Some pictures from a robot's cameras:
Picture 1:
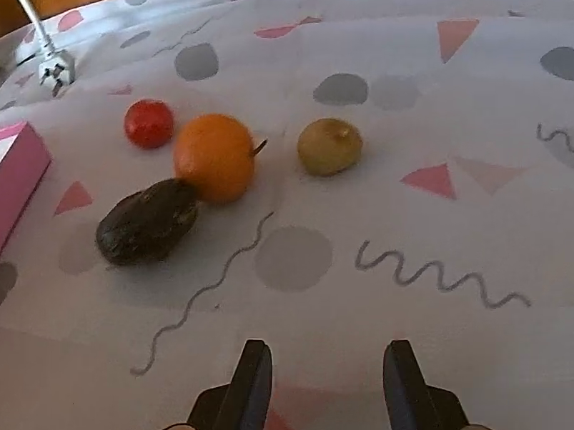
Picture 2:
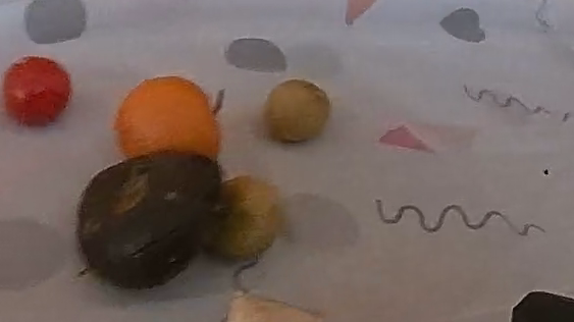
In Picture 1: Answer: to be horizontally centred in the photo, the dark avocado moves right.
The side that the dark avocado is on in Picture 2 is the left.
